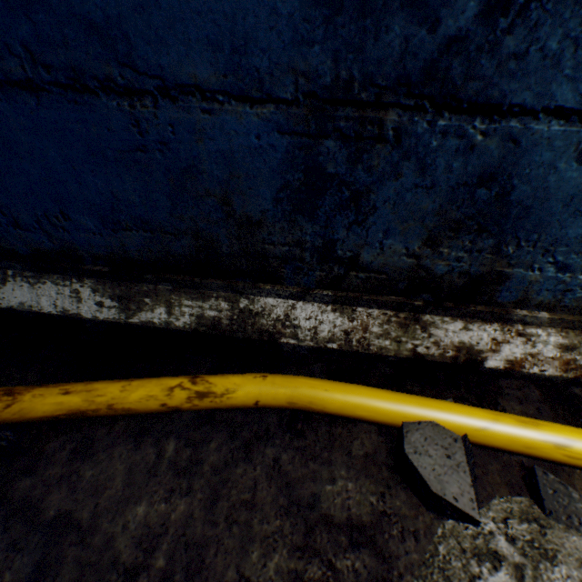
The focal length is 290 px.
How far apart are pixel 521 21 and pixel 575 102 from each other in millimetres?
173

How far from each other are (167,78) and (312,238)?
449 mm

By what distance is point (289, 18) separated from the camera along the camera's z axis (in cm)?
50

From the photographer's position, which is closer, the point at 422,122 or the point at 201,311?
the point at 422,122

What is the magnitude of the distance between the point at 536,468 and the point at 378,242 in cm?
56

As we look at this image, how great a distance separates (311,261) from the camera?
785mm

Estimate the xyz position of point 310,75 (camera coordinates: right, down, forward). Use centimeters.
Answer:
(4, -40, 55)

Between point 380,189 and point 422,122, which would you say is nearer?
point 422,122

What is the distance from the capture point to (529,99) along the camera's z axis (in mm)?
522

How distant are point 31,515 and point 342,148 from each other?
929 mm

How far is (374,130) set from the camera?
1.92ft

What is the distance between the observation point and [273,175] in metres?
0.66

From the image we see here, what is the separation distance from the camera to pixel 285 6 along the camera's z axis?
495 millimetres

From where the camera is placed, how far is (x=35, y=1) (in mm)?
539

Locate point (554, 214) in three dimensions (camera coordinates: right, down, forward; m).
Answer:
(0.57, -0.17, 0.63)

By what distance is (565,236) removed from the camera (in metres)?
0.65

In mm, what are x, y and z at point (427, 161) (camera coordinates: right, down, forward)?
(284, -269, 604)

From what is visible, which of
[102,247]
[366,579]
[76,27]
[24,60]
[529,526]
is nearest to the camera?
[366,579]

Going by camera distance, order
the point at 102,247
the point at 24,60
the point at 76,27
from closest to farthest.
1. the point at 76,27
2. the point at 24,60
3. the point at 102,247

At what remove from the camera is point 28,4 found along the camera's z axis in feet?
1.78

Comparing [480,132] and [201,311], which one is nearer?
[480,132]

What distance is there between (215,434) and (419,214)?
2.26 ft

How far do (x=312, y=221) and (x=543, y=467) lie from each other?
0.74m
